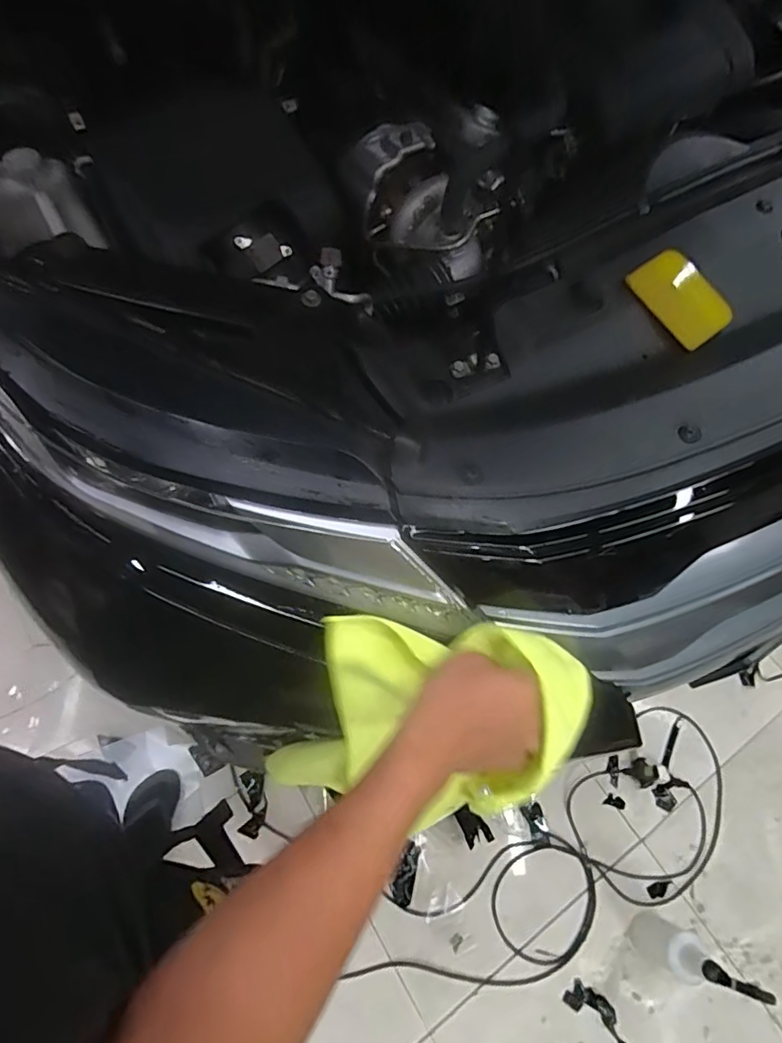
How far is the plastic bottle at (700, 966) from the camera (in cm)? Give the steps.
Edge pixels: (630, 924), (775, 1005)
Physical span ≈ 31.8 cm
Apparent span = √((775 - 630)² + (1005 - 924)²) = 166 px
Focal length ≈ 530 px
Distance from the camera = focal length × physical span / apparent span = 530 × 31.8 / 166 = 101.5 cm
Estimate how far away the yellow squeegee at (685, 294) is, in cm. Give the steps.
Edge pixels: (648, 260), (715, 336)
Physical span ≈ 10.4 cm
Apparent span = √((715 - 648)² + (336 - 260)²) = 101 px
Distance from the camera = focal length × physical span / apparent span = 530 × 10.4 / 101 = 54.6 cm
